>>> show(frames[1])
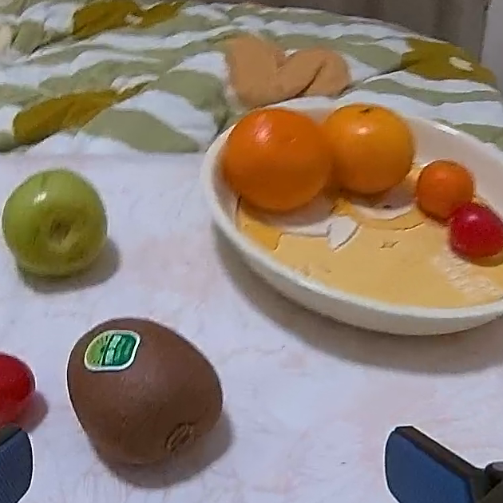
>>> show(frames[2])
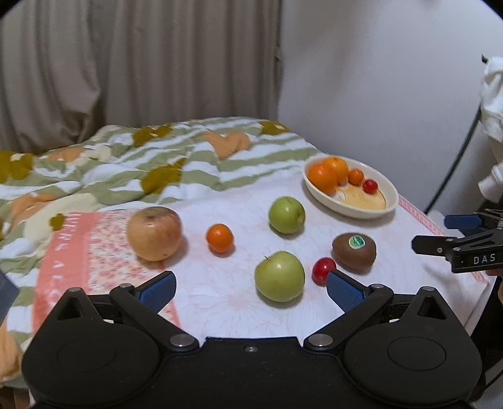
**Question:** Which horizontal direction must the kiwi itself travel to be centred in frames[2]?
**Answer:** Left.

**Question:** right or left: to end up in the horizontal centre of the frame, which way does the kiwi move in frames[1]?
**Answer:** Right.

